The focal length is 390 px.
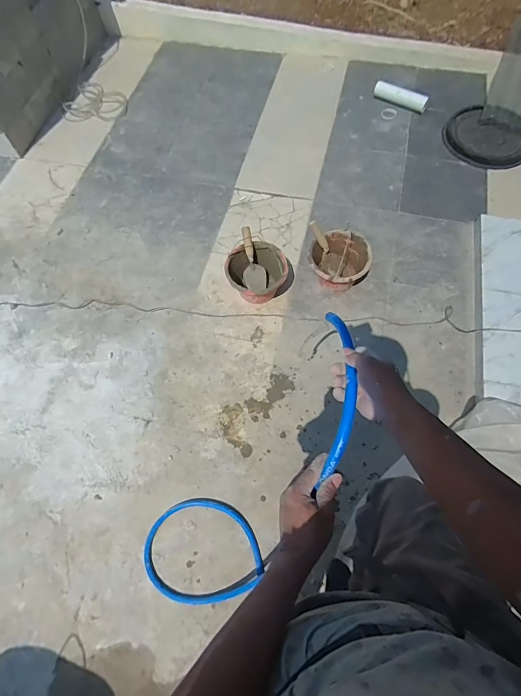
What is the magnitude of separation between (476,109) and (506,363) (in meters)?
1.341

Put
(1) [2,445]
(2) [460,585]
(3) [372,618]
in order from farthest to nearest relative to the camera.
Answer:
(1) [2,445] > (2) [460,585] > (3) [372,618]

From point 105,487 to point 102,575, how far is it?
10.41 inches

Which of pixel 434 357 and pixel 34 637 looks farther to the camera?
pixel 434 357

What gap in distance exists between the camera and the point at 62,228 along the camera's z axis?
180.2 cm

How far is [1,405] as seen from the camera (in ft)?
4.778

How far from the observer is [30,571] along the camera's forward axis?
4.035ft

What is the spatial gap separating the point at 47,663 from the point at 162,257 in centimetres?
149.4

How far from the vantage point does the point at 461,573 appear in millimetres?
530

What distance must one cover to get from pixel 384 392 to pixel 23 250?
184.0 cm

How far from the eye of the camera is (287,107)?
2.100m

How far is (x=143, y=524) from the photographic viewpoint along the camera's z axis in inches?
50.34

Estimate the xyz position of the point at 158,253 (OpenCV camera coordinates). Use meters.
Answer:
(-0.476, -0.440, 1.790)

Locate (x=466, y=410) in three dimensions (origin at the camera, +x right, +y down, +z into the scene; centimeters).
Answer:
(73.9, 22.5, 139.7)

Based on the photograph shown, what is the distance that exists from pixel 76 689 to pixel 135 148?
2.206 m

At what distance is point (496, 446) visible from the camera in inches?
50.98

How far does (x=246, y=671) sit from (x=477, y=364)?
1.372 m

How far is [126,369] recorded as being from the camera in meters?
1.516

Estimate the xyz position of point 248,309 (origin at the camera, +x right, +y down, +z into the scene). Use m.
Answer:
(-0.050, -0.163, 1.612)

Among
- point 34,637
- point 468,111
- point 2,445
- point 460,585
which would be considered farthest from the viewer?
point 468,111

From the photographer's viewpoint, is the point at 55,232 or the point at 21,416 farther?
the point at 55,232

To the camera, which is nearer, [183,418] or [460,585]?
[460,585]

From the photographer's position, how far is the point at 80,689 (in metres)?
1.099
